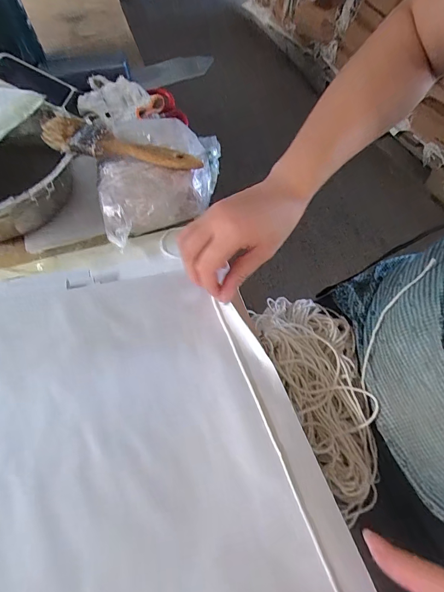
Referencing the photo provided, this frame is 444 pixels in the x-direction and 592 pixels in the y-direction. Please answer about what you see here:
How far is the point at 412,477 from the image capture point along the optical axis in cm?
29.7

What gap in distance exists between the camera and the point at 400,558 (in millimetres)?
206

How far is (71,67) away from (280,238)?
55.6cm

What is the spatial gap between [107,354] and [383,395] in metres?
0.257

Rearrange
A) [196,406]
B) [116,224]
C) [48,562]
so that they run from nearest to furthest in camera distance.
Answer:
[48,562] → [196,406] → [116,224]

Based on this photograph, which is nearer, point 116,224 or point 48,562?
point 48,562

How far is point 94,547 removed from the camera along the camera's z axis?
0.231 meters

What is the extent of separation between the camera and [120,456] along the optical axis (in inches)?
10.49

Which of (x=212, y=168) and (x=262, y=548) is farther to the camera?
(x=212, y=168)

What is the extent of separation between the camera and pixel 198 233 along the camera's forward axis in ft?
0.989

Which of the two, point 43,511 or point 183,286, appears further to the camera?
point 183,286

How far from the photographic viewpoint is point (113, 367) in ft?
0.987

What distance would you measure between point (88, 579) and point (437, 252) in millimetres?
404

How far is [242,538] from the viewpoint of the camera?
0.243 metres

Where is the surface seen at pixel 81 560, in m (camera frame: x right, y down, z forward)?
(-0.094, 0.177, 0.226)

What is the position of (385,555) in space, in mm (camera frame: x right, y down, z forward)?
(101, 160, 208)

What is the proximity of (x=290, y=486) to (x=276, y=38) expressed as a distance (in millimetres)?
2500

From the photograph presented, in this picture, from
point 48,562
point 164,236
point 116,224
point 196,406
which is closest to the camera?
point 48,562

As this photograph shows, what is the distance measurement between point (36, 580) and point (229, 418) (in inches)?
6.47

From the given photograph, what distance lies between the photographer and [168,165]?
1.273ft

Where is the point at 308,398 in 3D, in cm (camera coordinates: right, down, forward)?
(8.6, 10.1, 33.6)

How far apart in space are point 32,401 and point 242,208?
0.786 ft

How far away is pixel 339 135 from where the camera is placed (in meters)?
0.317
